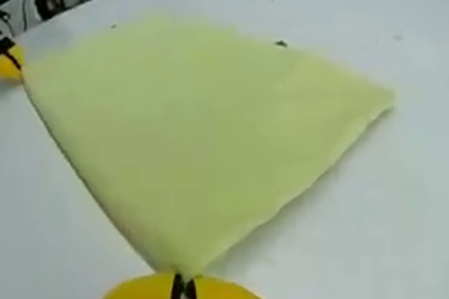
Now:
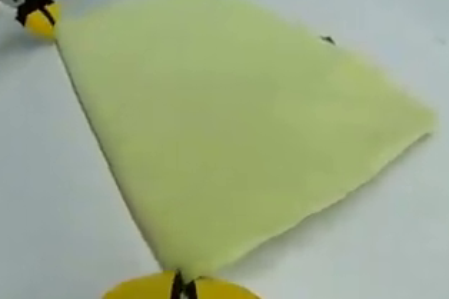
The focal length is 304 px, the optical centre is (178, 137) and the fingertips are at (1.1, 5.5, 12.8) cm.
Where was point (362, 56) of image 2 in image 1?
[316, 54]
